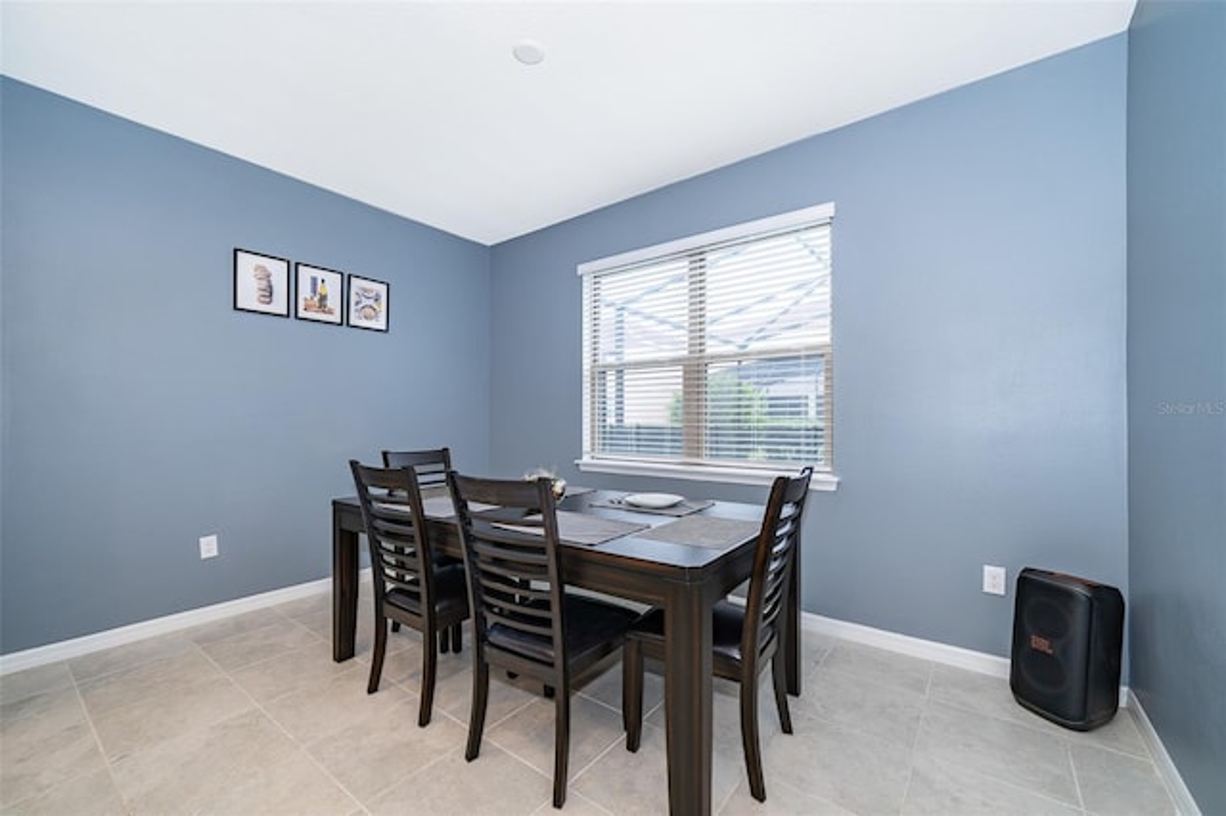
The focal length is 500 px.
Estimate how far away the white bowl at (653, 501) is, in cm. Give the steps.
Endpoints: (623, 501), (684, 501)
Real size: about 26.0 cm
Apparent size = 684 - 623 = 61 px
Depth = focal length * real size / apparent size = 500 * 26.0 / 61 = 213.1 cm
